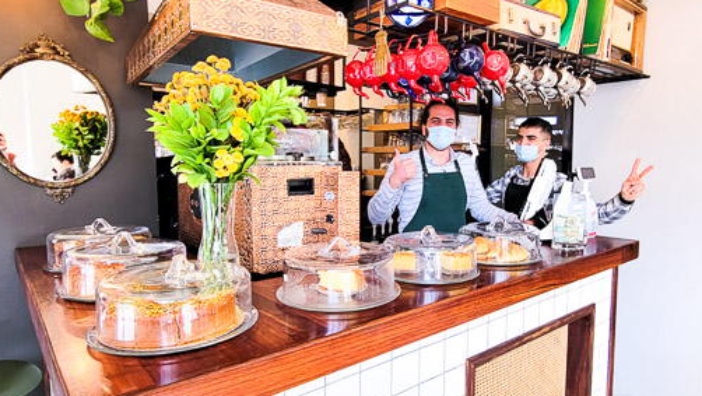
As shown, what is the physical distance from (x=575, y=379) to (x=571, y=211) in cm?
76

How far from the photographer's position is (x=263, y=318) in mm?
1082

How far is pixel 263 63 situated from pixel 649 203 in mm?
2404

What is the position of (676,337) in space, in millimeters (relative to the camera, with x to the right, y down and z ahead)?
(1977, 849, 2591)

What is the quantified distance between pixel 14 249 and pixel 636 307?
336 cm

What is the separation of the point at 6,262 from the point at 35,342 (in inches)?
14.3

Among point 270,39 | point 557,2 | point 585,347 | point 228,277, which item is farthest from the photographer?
point 557,2

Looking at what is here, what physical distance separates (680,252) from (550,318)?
1.51 metres

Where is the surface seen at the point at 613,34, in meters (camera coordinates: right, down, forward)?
(1.47, -0.91, 2.44)

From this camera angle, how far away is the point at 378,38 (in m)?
1.91

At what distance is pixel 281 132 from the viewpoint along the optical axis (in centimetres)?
118

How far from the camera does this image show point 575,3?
2.19 m

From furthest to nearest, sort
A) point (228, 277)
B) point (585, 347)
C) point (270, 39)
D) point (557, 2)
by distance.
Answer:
point (557, 2)
point (585, 347)
point (270, 39)
point (228, 277)

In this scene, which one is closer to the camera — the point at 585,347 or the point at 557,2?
the point at 585,347

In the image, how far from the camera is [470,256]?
4.58ft

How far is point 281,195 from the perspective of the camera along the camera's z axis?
4.95ft

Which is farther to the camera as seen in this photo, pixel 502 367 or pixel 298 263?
pixel 502 367

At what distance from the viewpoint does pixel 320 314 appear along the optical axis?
1.11 m

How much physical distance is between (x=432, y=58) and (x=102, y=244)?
1.32 metres

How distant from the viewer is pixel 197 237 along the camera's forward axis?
189 centimetres

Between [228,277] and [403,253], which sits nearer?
[228,277]

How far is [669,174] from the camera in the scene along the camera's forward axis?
2.60 m

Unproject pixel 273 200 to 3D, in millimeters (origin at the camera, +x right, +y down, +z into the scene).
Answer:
(-237, 10, 1489)
